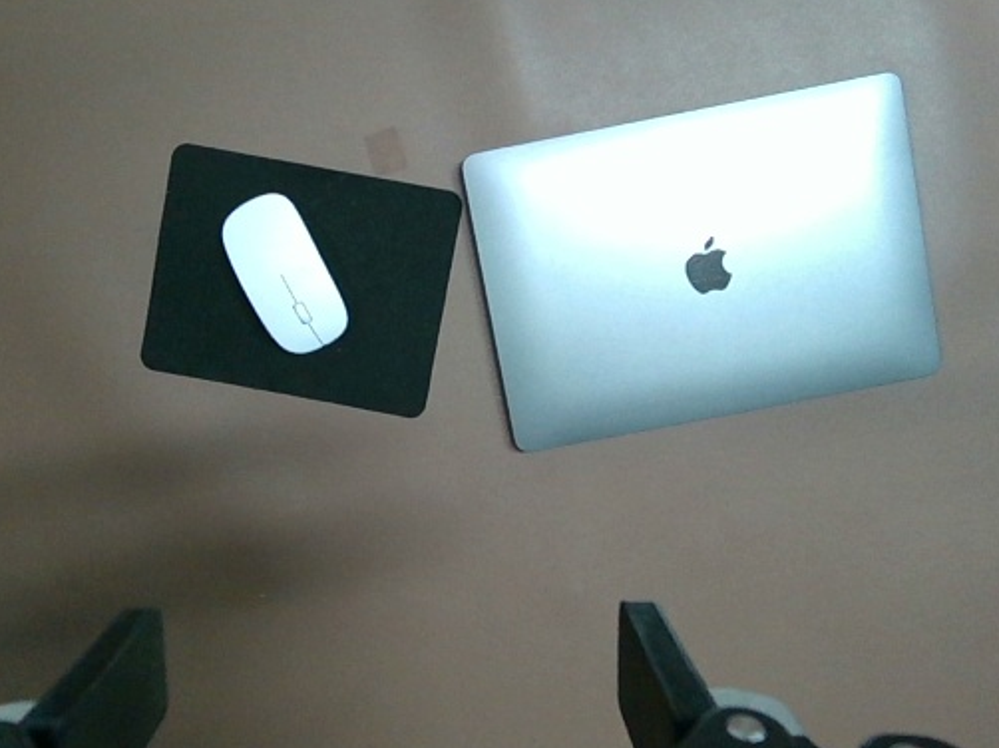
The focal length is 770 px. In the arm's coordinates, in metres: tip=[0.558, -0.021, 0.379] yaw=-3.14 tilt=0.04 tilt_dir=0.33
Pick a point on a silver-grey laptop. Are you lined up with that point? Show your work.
Silver-grey laptop: at (719, 261)
Spot straight below the gripper: (448, 365)
Offset right in the picture ≈ 0.187 m
Offset up in the picture ≈ 0.071 m
Picture right, in the arm's axes = (cos(yaw), sin(yaw)) = (cos(-3.14), sin(-3.14)) = (-1.000, -0.002)
Picture up, in the arm's axes = (-sin(yaw), cos(yaw)) = (0.002, -1.000)
Move = offset right * picture right + offset up * picture up = 0.187 * (-1.000, -0.002) + 0.071 * (0.002, -1.000) = (-0.187, -0.071) m
Target = tip + move = (0.558, -0.021) + (-0.187, -0.071) = (0.371, -0.092) m
Distance to move = sqrt((-0.187)^2 + (-0.071)^2) = 0.200 m
Lined up (within 0.02 m)? 0.200 >= 0.02, so no
